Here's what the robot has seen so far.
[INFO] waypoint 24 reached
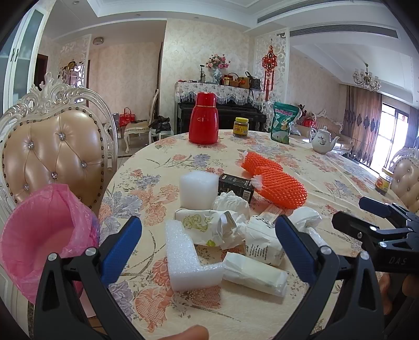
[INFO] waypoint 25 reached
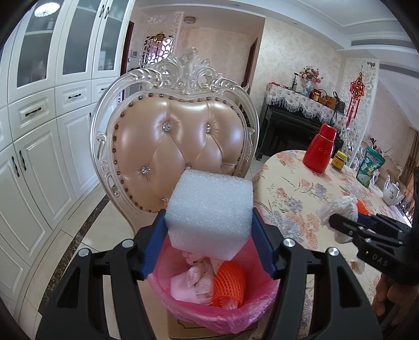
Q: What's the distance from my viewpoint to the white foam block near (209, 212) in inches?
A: 4.3 inches
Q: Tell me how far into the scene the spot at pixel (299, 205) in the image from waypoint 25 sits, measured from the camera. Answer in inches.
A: 17.1 inches
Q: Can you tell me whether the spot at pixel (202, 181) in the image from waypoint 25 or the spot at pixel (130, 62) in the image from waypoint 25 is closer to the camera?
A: the spot at pixel (202, 181) in the image from waypoint 25
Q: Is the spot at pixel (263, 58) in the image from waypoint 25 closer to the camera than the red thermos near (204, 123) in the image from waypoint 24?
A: no
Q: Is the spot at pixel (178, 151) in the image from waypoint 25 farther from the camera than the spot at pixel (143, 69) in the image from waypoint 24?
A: no
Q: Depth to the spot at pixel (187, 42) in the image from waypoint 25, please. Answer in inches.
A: 118.7 inches
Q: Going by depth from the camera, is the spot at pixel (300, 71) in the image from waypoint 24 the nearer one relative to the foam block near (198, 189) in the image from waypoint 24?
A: no
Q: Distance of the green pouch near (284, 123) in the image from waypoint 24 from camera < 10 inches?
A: no
